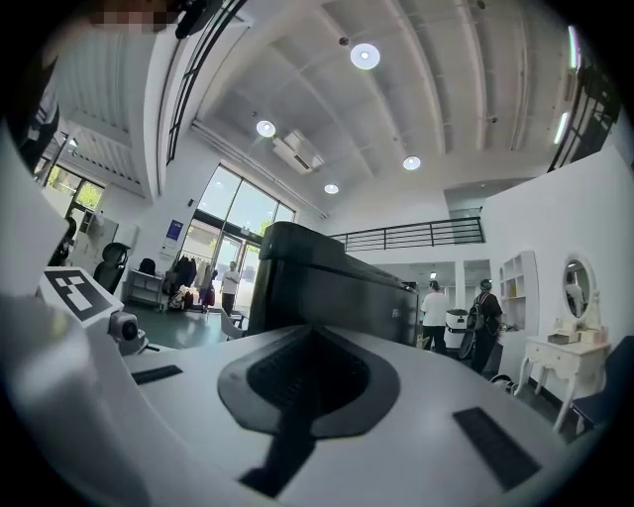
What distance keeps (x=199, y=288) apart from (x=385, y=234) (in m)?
5.958

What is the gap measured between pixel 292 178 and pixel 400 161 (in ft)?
14.323

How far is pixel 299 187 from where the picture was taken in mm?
6053

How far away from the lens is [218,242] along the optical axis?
4.052 meters

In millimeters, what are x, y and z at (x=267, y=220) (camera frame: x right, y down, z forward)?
(-1885, -1248, 5635)

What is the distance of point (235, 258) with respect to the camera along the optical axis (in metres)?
4.537

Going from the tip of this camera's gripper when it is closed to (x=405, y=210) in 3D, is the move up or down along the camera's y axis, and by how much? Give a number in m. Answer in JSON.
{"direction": "up", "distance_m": 1.542}

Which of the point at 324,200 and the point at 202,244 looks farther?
the point at 324,200

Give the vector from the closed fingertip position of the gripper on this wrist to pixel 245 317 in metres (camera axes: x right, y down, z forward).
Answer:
(-0.921, 0.804, 1.653)

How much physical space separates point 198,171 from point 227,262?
289.9 centimetres

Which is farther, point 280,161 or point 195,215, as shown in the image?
point 280,161

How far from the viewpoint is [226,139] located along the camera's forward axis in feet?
11.817

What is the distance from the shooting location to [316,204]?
6856mm

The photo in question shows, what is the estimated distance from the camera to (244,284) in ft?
15.569

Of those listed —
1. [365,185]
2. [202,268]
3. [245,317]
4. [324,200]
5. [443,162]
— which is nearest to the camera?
[245,317]

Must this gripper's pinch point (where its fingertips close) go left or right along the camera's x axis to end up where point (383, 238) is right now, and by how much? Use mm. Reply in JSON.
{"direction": "right", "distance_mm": 2431}

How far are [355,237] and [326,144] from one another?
12.049ft

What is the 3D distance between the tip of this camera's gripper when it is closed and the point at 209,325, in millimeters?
3999

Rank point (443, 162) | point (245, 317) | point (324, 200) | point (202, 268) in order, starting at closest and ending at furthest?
point (245, 317), point (202, 268), point (443, 162), point (324, 200)

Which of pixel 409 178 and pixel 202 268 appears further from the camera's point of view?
pixel 409 178

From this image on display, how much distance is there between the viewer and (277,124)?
3.928 meters

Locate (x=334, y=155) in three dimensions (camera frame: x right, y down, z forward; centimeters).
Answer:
(69.1, -363.8, 505.2)

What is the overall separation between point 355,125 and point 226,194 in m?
4.765

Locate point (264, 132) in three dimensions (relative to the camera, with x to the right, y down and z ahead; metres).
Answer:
(-1.446, -3.341, 3.371)

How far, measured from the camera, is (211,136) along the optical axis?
321.3 centimetres

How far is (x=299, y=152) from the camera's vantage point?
14.192 feet

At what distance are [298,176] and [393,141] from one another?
395.0 cm
